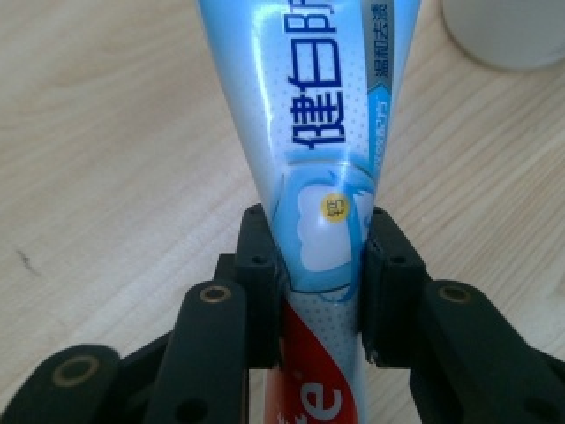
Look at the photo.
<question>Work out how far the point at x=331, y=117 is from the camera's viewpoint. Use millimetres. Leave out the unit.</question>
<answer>77</answer>
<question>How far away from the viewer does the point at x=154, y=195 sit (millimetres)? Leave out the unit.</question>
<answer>185</answer>
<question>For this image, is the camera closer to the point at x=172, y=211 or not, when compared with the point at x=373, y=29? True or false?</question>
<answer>False.</answer>
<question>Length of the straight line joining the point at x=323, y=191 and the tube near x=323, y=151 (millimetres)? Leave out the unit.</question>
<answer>8</answer>
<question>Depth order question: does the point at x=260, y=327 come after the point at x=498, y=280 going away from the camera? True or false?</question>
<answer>False.</answer>
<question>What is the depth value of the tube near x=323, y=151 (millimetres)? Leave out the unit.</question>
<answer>79</answer>
